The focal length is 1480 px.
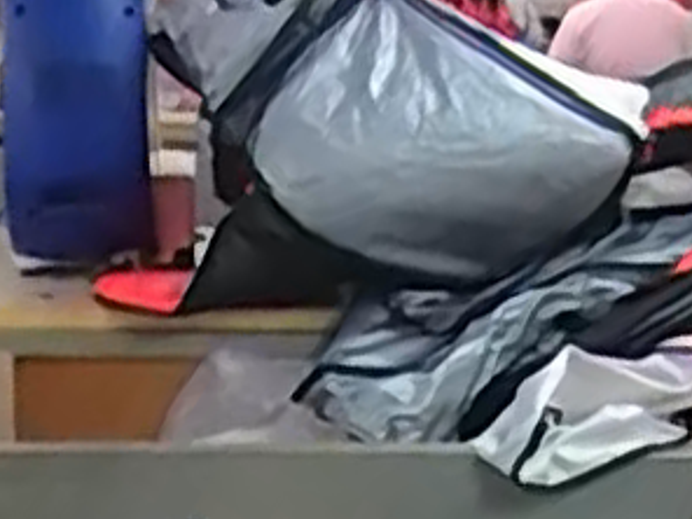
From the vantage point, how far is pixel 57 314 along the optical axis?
1633 millimetres

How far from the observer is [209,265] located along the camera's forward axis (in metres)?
1.547

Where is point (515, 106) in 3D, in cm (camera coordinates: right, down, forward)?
(16.2, -14.6, 143.3)

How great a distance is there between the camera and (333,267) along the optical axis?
4.992 ft

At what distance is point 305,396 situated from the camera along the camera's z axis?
1.453 metres

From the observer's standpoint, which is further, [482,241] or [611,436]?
[482,241]

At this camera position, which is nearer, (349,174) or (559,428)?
(559,428)

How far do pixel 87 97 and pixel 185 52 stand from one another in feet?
0.494

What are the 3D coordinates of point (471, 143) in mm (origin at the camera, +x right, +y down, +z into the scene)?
(121, -111, 1442)

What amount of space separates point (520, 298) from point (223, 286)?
304mm

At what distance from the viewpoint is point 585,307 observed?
1.445 metres

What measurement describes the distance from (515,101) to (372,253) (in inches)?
8.19

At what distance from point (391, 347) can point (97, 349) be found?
0.321 m

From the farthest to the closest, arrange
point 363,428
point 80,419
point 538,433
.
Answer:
point 80,419, point 363,428, point 538,433

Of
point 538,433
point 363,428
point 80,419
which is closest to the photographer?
point 538,433

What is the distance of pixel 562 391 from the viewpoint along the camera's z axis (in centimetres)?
132.1

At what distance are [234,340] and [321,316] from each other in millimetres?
93

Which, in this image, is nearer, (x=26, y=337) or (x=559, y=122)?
(x=559, y=122)

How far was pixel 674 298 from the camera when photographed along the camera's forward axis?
1396mm

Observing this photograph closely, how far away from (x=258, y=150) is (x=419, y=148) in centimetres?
18.1

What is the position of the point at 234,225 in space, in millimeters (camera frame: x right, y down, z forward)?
(-112, -34, 1498)

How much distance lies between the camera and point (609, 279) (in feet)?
4.742

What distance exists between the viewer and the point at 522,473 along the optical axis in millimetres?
1232
